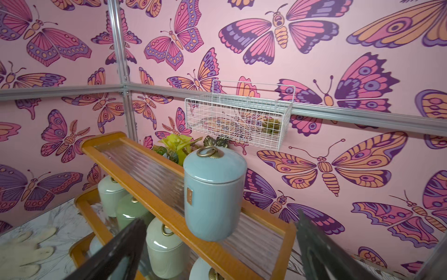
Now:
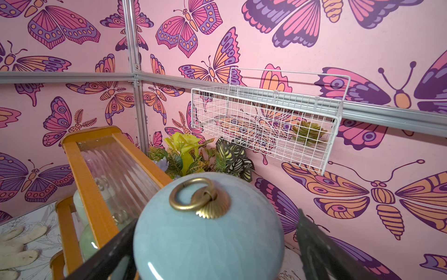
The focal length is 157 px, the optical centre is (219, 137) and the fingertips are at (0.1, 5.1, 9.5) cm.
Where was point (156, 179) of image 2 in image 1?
[168, 165]
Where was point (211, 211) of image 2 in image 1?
[215, 158]
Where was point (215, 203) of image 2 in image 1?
[217, 155]
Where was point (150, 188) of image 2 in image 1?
[164, 171]
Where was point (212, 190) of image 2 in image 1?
[214, 151]
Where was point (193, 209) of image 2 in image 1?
[208, 155]
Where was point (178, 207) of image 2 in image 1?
[202, 158]
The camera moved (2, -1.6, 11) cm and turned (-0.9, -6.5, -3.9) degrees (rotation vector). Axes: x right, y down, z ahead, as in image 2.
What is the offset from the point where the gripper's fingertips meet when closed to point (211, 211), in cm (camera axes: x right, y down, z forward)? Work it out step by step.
In image 1: (215, 158)
Lens distortion: small
With the camera's turn undone = (215, 158) rotated by (0.9, 6.5, 3.9) degrees = (231, 156)
Shift in y = 156 - 211 = -55 px
Pixels from centre = 156 - 137 = 19 px
Depth = (focal length × move down - pixels from centre × move ahead) / shift = (157 × (-1.6) - 19 × 11) / (-55) = (-251.2 - 209) / (-55) = -460.2 / (-55) = 8.4 cm
Right of the camera ≈ -0.4 cm
Down from the camera ≈ 3.7 cm
Offset = (right, down, depth) - fingertips = (-0.4, 3.7, 8.4) - (0.1, 5.1, 9.5) = (-0.5, -1.4, -1.1) cm
Would closing now pinch that exact spot? maybe
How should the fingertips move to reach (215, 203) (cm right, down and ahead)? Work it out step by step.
In image 1: (217, 155)
Lens distortion: small
With the camera's turn undone = (217, 155) rotated by (0.9, 6.5, 3.9) degrees = (234, 153)
Shift in y = 153 - 203 = -50 px
Pixels from centre = 153 - 137 = 16 px
Depth = (focal length × move down - pixels from centre × move ahead) / shift = (157 × (-1.6) - 16 × 11) / (-50) = (-251.2 - 176) / (-50) = -427.2 / (-50) = 8.5 cm
Right of the camera ≈ -0.2 cm
Down from the camera ≈ 3.3 cm
Offset = (right, down, depth) - fingertips = (-0.2, 3.3, 8.5) - (0.1, 5.1, 9.5) = (-0.3, -1.8, -1.0) cm
Would closing now pinch that exact spot? no
